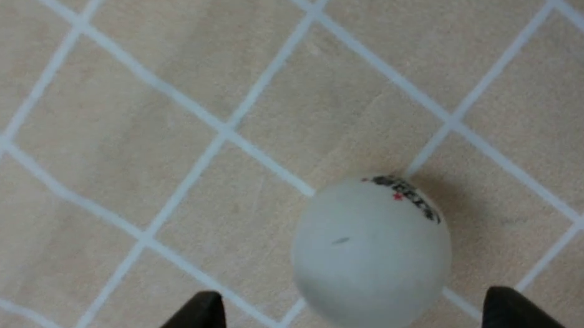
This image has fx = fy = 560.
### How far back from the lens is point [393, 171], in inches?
Around 6.3 inches.

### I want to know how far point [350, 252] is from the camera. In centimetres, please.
Around 14.6 centimetres.

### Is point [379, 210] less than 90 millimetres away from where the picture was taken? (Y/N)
N.

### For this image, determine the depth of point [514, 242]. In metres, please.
Around 0.162 metres.

